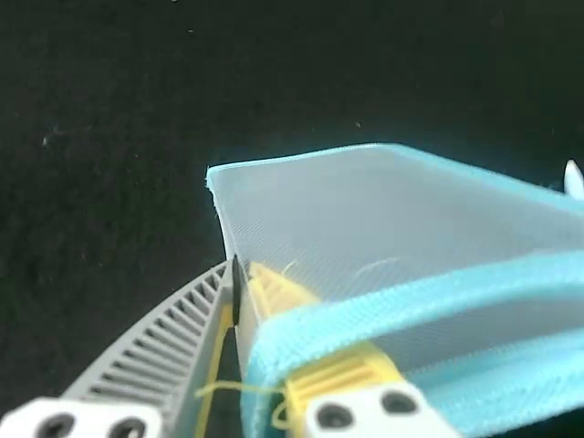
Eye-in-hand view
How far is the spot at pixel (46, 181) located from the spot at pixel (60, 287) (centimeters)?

8.3 centimeters

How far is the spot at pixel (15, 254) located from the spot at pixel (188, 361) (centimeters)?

24.9 centimeters

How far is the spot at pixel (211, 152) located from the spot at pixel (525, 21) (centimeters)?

28.0 centimeters

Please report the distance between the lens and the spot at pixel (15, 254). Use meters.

0.283 meters

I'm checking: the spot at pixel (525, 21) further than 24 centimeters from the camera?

yes

